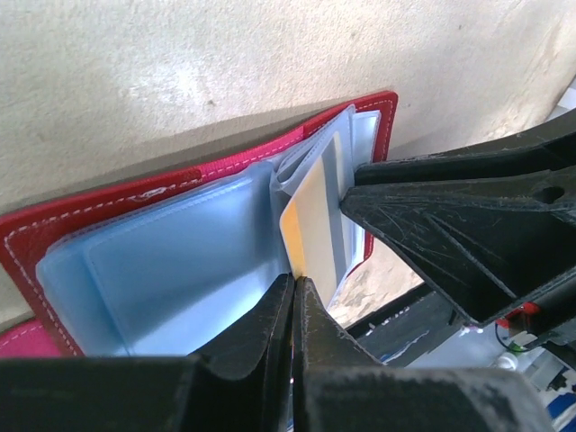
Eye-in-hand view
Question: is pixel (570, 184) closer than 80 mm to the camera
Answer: No.

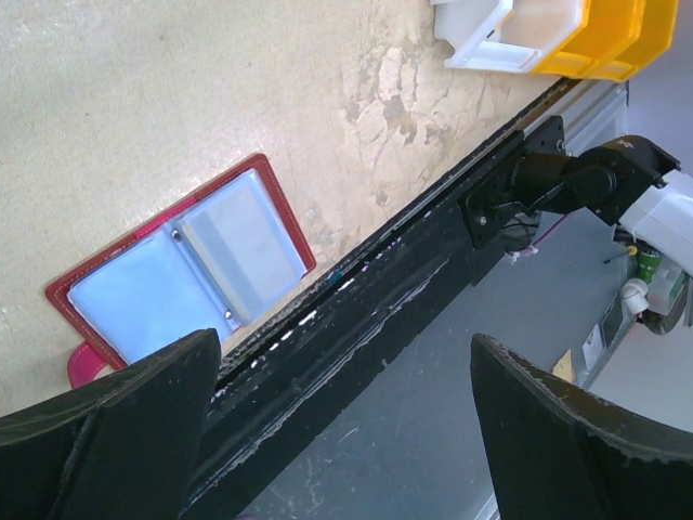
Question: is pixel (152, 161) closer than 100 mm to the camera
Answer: No.

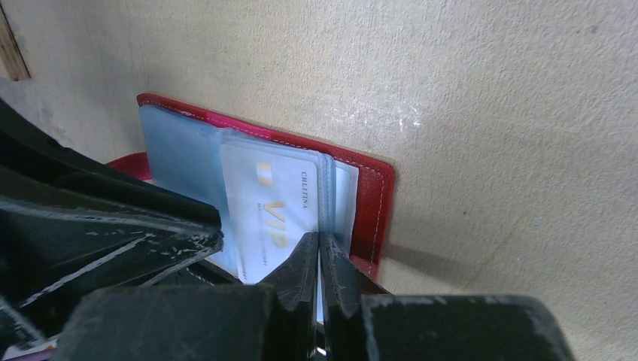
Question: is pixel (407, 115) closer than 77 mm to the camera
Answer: No.

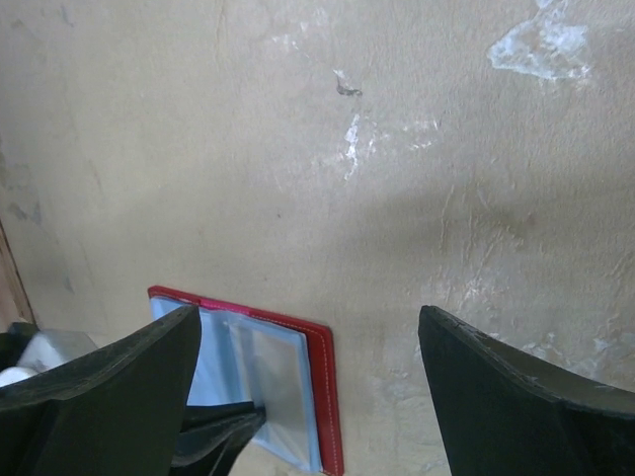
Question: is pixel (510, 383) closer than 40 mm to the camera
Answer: No.

